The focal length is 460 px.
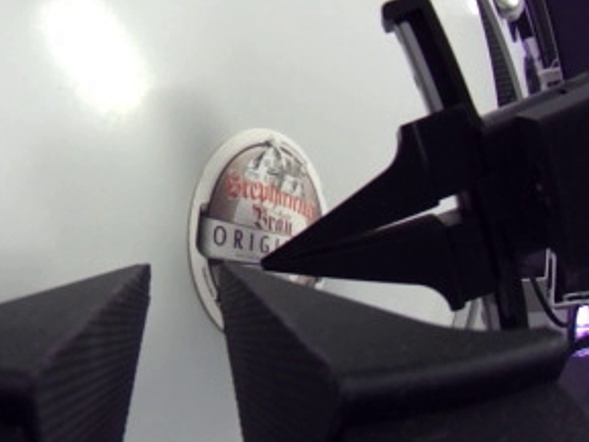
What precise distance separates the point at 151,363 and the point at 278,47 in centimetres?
16.5

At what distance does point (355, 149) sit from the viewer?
290mm

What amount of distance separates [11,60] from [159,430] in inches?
5.70

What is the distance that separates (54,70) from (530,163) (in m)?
0.164

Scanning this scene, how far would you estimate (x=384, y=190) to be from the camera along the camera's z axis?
164 mm

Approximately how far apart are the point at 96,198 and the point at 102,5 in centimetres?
7.2

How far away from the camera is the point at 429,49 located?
167 mm

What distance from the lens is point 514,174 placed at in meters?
0.152

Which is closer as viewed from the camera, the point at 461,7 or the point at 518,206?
the point at 518,206

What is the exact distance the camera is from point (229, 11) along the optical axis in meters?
0.201

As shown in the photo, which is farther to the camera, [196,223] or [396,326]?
[196,223]

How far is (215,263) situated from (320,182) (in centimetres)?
9.2

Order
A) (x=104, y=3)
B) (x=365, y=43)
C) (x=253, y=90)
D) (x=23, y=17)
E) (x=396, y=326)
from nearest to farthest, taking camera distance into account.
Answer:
1. (x=396, y=326)
2. (x=23, y=17)
3. (x=104, y=3)
4. (x=253, y=90)
5. (x=365, y=43)

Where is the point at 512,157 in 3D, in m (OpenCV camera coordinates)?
(0.078, -0.019, 0.151)

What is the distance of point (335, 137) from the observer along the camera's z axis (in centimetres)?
26.9

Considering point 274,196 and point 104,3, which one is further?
point 274,196

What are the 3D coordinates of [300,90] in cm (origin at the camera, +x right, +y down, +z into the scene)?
(0.5, -7.0, 24.4)

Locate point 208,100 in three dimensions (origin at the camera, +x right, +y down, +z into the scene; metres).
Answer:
(-0.035, -0.050, 0.187)

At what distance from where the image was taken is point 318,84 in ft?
0.854

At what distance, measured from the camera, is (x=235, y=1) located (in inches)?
8.08

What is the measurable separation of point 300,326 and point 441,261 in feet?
0.335

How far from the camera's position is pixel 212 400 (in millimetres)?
185

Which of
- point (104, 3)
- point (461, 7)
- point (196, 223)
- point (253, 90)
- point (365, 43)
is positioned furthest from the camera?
point (461, 7)
